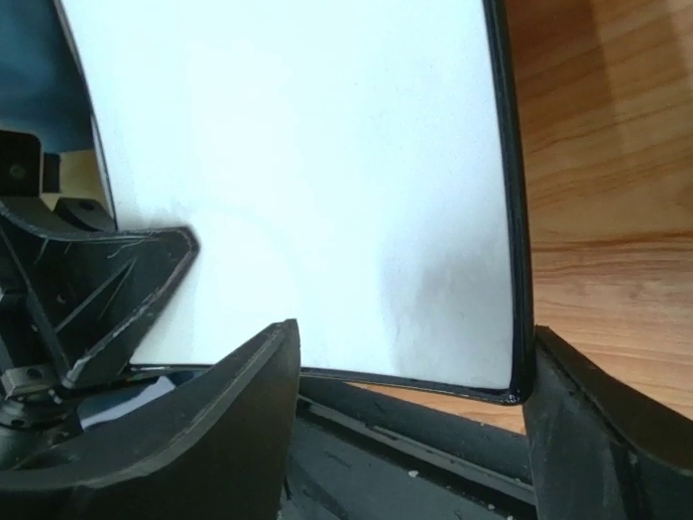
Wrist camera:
How far is the surface at (x=327, y=121) from where the picture was taken (centimetres)? Number only. -> 17.6
Pick the nearer of the surface at (x=381, y=274) and the surface at (x=655, y=11). -> surface at (x=655, y=11)
Can you tell how far the surface at (x=687, y=7) is from the camera (centimetres)? Number only. -> 12.6
